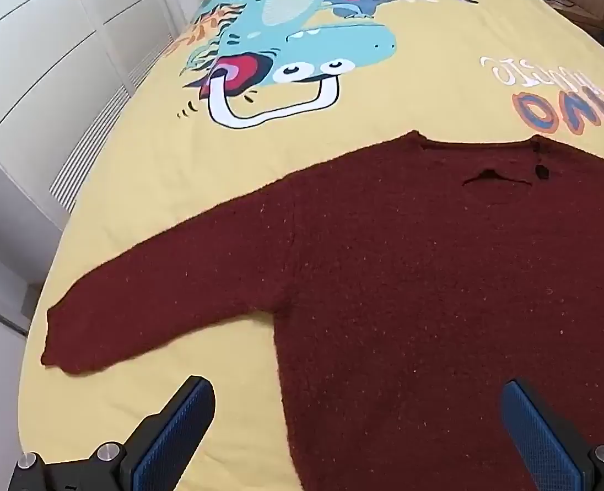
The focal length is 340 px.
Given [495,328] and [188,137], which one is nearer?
[495,328]

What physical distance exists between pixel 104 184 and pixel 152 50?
3.980 feet

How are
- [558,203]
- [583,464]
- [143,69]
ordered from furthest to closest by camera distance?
[143,69] > [558,203] > [583,464]

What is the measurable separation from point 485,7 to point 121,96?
1.362 metres

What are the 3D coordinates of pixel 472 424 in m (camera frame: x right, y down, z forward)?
(0.140, 0.149, 0.232)

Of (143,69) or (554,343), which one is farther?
(143,69)

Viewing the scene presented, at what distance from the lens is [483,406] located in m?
0.237

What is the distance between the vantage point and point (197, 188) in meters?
0.491

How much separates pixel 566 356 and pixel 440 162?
0.266m

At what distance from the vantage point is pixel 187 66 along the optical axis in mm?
836

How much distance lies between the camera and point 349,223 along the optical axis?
37.0 centimetres

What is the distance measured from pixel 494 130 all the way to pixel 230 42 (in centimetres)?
74.9

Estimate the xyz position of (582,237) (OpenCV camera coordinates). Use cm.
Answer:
(30.9, -1.8, 28.7)

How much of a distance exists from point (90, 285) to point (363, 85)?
54.7 cm

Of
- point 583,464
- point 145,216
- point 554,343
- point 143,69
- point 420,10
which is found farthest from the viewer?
point 143,69

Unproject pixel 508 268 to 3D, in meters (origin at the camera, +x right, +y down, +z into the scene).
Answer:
(0.205, 0.020, 0.297)

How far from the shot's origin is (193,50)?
918 millimetres

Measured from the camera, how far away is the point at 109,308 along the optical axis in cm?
41.0

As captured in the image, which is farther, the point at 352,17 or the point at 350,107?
the point at 352,17

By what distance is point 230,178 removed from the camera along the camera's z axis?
0.480 meters

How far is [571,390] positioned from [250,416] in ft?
0.999

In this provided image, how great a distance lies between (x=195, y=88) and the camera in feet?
2.341

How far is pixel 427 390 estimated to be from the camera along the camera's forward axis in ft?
0.849
